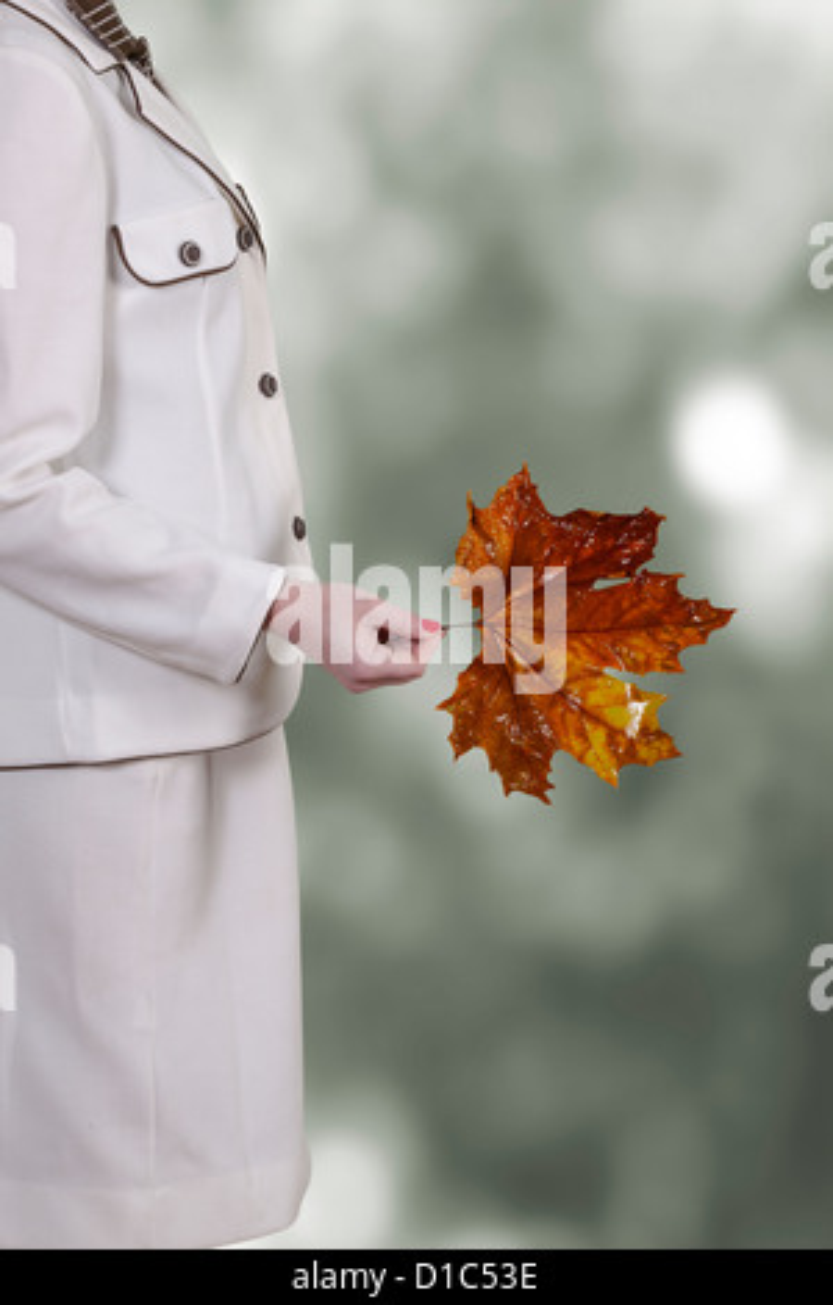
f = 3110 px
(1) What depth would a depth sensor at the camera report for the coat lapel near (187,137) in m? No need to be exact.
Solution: 2.7 m
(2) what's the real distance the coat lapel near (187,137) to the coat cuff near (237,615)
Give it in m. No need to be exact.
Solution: 0.4 m
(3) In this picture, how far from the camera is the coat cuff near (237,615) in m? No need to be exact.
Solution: 2.6 m
